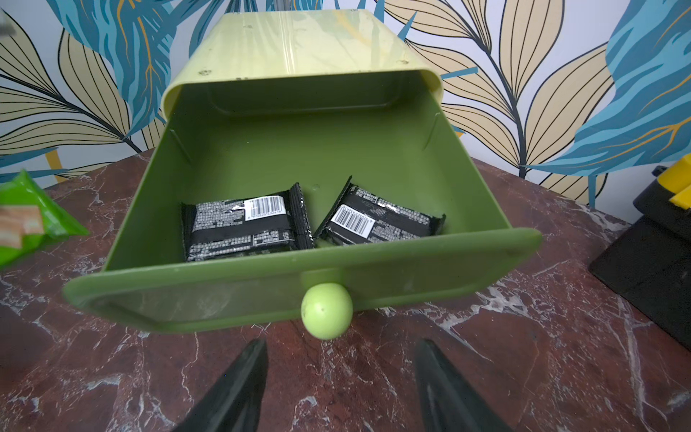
end effector lateral offset to the round knob = Left: 0.6 cm
the round knob forward distance from tips along the gripper's axis = 1.3 cm
Own-frame vertical end effector shift toward the round knob = Up
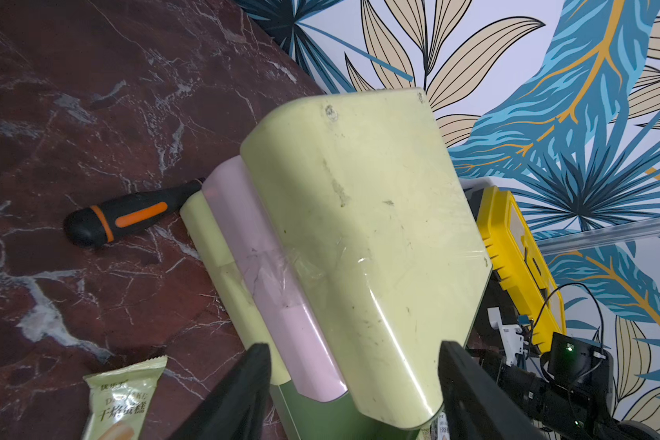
end effector lateral offset to the cream-yellow packet = Left: 19.1 cm
the cream-yellow packet forward distance from tips along the gripper's axis = 6.7 cm
Own-frame vertical end effector shift toward the cream-yellow packet = Down
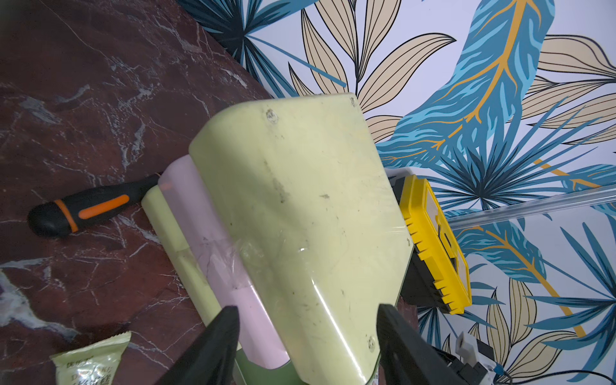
end effector lateral offset to the cream-yellow packet = Left: 20.3 cm
the cream-yellow packet forward distance from tips along the gripper's axis = 4.6 cm
Own-frame vertical end effector shift toward the cream-yellow packet = Down
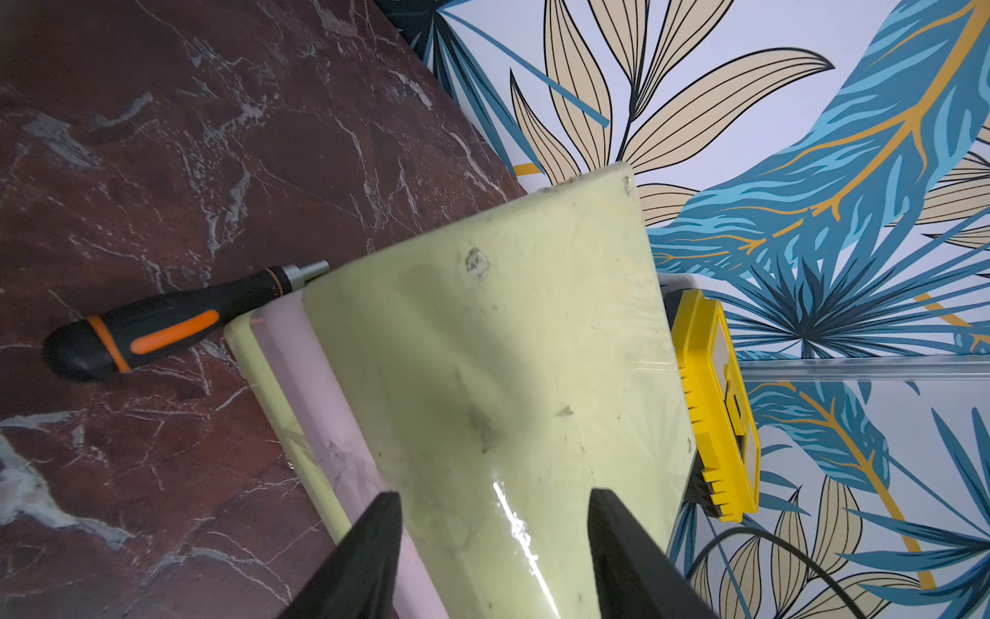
end effector lateral offset to the orange-and-black screwdriver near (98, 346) = Left: 20.6 cm
the orange-and-black screwdriver forward distance from tips along the gripper's axis = 9.0 cm
